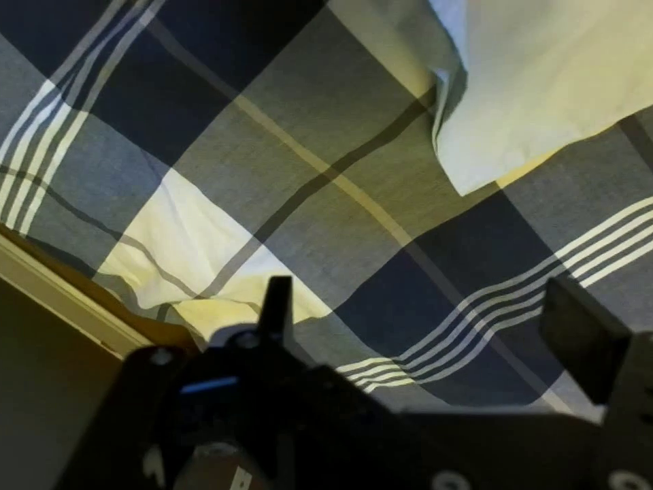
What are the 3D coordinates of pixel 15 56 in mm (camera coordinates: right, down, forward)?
(-192, -117, 307)

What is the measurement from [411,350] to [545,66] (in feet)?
0.728

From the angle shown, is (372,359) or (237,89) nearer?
(237,89)

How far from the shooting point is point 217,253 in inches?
14.66

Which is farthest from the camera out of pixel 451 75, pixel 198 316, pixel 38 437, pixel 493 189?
pixel 38 437

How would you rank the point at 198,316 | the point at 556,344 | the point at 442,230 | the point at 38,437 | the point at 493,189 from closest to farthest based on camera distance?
the point at 556,344
the point at 493,189
the point at 442,230
the point at 198,316
the point at 38,437

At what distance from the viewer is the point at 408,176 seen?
0.330m

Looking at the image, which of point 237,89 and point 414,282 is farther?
point 414,282

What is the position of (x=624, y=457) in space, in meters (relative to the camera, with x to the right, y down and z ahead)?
(0.044, 0.031, 0.074)

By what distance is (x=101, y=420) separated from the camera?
0.091 m

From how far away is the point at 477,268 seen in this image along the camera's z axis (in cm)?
35.7

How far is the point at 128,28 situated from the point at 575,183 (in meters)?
0.281

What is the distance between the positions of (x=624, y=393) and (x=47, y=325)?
1.648 m

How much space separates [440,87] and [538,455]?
23.7cm

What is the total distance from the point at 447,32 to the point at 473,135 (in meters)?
0.065

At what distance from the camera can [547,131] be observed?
293 millimetres

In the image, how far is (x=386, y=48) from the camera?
10.62 inches

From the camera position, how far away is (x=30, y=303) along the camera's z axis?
1.476m

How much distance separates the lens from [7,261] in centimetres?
144.5

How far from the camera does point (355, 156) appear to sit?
0.325m

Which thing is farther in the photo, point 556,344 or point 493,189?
point 493,189

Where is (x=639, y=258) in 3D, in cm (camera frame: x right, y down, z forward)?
(20.6, 0.9, 33.2)

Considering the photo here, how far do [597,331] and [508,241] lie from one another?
0.218 m
